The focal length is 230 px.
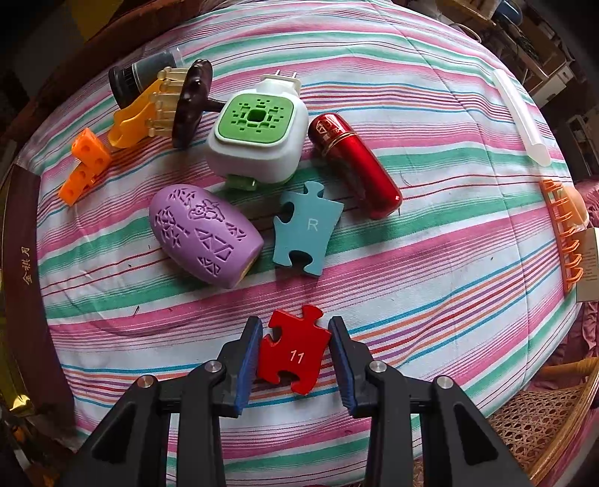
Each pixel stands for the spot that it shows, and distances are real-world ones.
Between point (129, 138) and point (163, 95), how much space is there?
0.066m

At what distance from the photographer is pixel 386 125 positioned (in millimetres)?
140

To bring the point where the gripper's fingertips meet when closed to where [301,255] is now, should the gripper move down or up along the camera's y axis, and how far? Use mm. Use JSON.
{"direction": "up", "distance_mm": 40}

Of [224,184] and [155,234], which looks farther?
[224,184]

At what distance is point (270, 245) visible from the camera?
0.429 feet

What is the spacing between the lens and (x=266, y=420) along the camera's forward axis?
0.118 meters

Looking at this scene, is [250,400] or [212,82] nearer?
[250,400]

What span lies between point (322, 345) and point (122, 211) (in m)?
0.165

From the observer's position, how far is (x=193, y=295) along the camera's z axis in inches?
5.03

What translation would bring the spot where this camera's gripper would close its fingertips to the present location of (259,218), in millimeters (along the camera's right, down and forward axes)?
(-22, -62, 5)

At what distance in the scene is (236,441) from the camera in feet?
0.380

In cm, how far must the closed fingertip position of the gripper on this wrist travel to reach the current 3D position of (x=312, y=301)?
1.7

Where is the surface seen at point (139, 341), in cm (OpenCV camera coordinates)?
(-10.5, 5.4, 12.3)

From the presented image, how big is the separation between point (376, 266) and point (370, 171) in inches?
2.15

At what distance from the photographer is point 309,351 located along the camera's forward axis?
110mm

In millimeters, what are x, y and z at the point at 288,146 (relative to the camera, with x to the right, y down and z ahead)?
(-3, -56, 102)

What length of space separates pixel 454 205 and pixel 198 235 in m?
0.166

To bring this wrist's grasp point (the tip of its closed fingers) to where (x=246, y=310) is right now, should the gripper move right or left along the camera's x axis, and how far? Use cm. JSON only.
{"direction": "left", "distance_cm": 2.8}

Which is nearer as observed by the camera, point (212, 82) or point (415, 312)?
point (415, 312)

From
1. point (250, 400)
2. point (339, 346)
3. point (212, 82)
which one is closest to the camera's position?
point (339, 346)

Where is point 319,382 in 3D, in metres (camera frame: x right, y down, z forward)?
(0.015, 0.070, 0.120)

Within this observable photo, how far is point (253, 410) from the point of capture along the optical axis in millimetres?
119

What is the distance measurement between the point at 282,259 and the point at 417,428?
6.11 inches

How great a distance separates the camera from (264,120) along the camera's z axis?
3.94 inches

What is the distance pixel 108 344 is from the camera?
0.401ft

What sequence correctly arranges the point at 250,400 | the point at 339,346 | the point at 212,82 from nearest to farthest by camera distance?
the point at 339,346
the point at 250,400
the point at 212,82

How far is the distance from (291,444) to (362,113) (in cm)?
23.8
